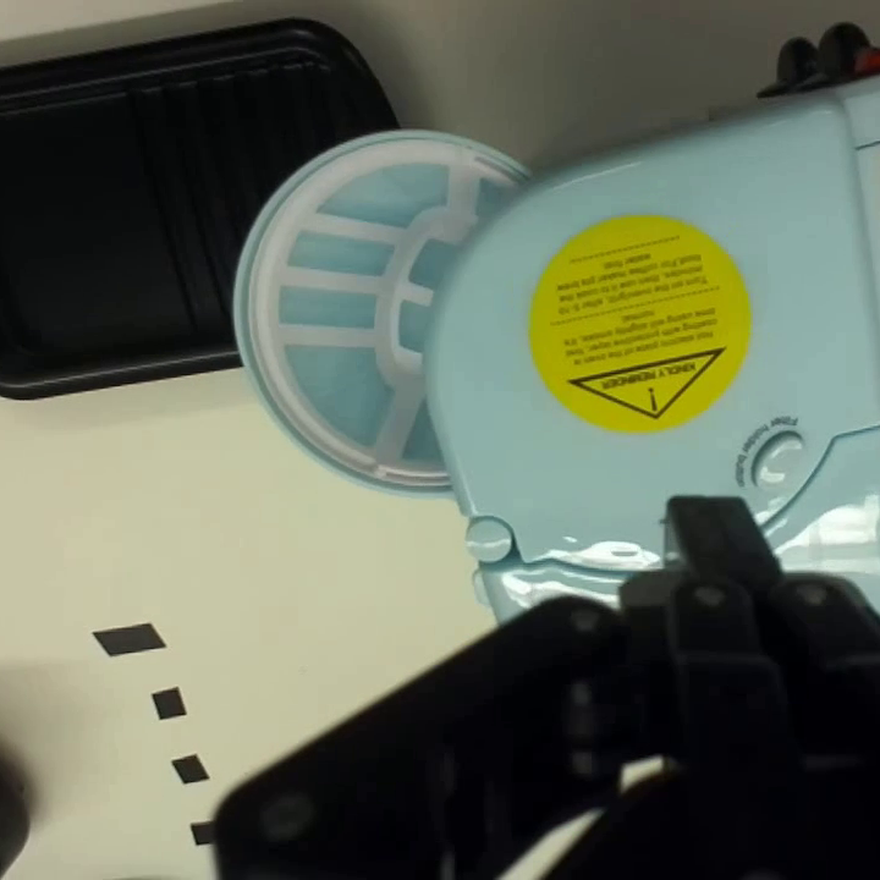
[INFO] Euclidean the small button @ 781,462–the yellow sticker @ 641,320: 6 centimeters.
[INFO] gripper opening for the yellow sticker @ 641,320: 7 centimeters.
